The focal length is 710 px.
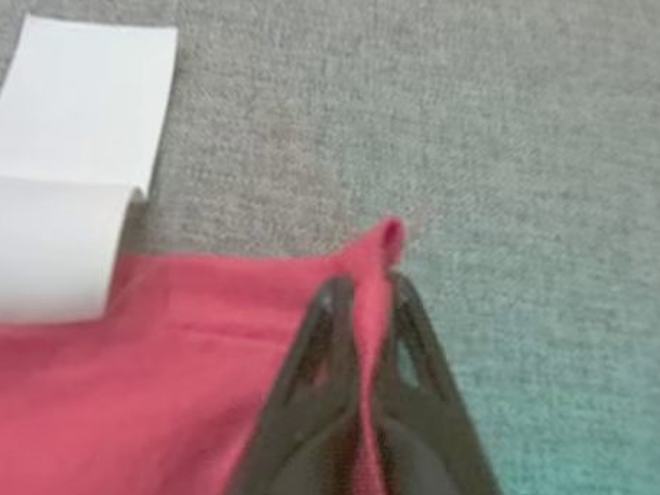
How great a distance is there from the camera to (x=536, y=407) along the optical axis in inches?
3.98

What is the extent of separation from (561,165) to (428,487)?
0.233 feet

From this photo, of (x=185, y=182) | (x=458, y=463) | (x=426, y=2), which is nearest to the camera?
(x=458, y=463)

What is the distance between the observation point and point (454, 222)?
112mm

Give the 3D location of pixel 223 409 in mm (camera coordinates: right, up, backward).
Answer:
(-13, -20, -90)

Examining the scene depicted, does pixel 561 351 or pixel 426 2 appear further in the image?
pixel 426 2

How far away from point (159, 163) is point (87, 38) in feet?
0.092

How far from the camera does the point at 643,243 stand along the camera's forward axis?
11.5cm

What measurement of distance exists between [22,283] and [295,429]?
0.041 m

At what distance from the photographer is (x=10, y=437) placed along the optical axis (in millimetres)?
87

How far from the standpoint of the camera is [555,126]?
0.124 m

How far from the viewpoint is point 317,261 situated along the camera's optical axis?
10.2 cm

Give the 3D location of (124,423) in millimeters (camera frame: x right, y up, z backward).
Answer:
(-25, -22, -88)

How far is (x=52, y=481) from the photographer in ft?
0.275

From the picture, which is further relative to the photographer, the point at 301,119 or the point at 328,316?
the point at 301,119

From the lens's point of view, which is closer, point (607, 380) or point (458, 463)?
point (458, 463)

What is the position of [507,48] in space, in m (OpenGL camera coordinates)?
(0.033, 0.037, -0.132)

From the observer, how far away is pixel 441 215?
113 millimetres

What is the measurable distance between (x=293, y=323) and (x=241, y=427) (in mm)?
16

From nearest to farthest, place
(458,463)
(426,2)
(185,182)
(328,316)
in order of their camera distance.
(458,463) < (328,316) < (185,182) < (426,2)

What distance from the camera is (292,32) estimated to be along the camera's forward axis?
127 mm

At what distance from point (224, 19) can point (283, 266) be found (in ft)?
0.168
